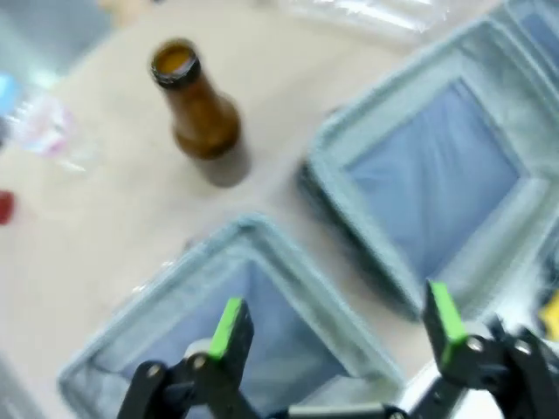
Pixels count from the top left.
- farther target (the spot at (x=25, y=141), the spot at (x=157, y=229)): the spot at (x=157, y=229)
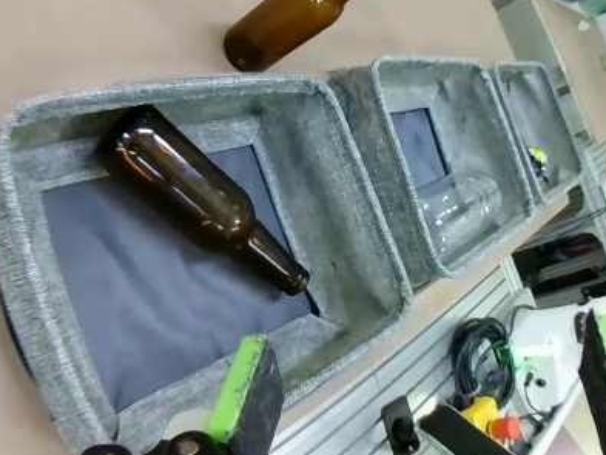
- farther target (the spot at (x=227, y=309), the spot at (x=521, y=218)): the spot at (x=521, y=218)
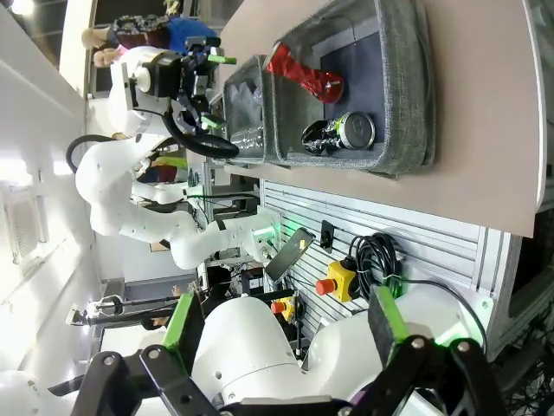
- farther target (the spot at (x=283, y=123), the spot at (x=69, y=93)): the spot at (x=69, y=93)
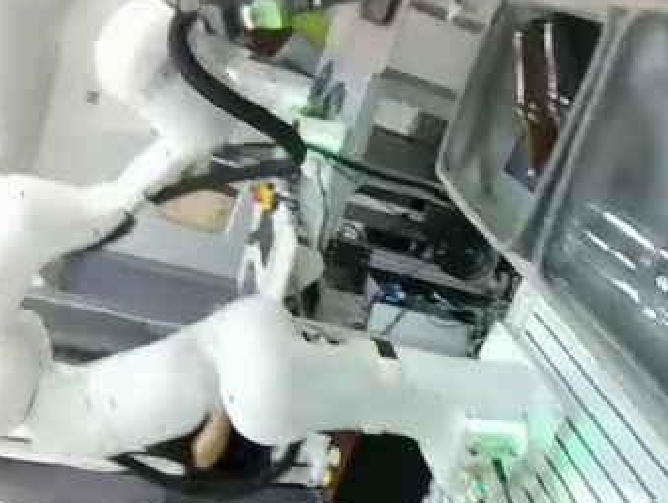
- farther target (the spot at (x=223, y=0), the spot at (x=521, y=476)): the spot at (x=521, y=476)
